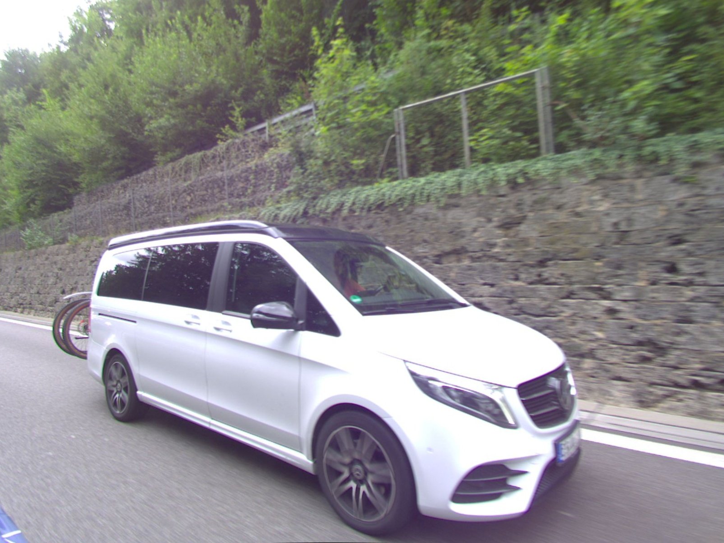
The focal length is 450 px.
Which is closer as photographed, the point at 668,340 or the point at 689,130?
the point at 668,340

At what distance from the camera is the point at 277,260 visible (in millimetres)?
5380

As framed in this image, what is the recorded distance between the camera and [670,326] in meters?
4.86

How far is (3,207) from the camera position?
90.6 ft

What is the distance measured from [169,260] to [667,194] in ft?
17.5

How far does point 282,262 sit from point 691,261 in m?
4.36

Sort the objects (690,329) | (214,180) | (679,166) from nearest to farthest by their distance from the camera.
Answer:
(690,329)
(679,166)
(214,180)

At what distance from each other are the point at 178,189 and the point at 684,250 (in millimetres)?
13095

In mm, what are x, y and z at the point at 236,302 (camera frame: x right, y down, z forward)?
(-1078, 263, 3789)

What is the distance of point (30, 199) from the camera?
75.6ft

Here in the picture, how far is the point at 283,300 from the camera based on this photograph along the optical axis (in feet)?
13.3

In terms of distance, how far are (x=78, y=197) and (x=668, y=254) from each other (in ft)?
75.6

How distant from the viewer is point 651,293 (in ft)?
16.6

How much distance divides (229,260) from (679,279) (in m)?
4.90

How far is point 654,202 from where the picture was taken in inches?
207

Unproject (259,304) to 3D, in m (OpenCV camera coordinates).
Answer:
(-0.90, 0.28, 3.87)

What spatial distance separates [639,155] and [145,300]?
221 inches

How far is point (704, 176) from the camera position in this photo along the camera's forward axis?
5.03 m

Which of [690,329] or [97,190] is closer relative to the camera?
[690,329]

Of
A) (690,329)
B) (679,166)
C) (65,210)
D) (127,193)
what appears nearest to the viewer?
(690,329)

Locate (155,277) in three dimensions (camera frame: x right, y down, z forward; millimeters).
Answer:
(-1917, 55, 4054)

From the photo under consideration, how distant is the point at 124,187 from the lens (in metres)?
17.4

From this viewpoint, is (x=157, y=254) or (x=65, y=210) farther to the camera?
(x=65, y=210)
